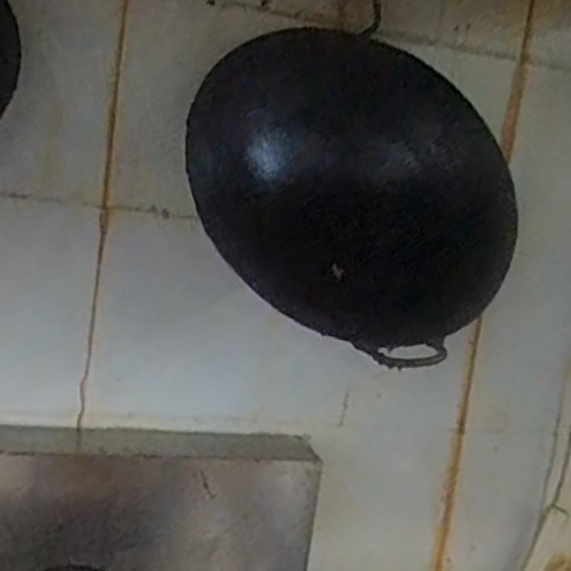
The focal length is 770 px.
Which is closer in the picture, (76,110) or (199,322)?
(76,110)

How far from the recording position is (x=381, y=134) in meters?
1.22

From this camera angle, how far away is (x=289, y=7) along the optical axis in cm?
114.0

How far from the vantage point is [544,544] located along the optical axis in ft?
5.31

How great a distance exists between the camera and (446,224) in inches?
47.24

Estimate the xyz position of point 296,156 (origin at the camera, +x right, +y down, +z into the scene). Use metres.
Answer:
(0.018, -0.198, 1.173)

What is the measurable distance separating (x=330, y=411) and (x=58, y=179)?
600 millimetres

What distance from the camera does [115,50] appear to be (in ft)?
3.46

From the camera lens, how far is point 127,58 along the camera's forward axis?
106.4 cm

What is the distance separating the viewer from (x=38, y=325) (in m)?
1.12

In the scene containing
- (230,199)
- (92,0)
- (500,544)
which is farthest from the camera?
(500,544)

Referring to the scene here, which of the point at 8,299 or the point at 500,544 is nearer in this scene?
the point at 8,299

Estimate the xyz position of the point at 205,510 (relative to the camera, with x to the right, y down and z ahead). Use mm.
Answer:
(-119, 333, 1143)

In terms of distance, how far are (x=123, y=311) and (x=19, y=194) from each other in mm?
240

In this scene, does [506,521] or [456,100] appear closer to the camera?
[456,100]

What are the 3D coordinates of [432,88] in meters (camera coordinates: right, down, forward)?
(0.228, -0.305, 1.181)

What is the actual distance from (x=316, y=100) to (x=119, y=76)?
0.29 meters

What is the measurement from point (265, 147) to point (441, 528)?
83.6 centimetres

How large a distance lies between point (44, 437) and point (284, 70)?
2.124ft

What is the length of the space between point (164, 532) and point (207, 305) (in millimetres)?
336

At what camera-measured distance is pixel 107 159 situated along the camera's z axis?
1.10 metres

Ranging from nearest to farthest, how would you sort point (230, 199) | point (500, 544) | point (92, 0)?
point (92, 0) → point (230, 199) → point (500, 544)

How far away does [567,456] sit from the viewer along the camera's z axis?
1.66m
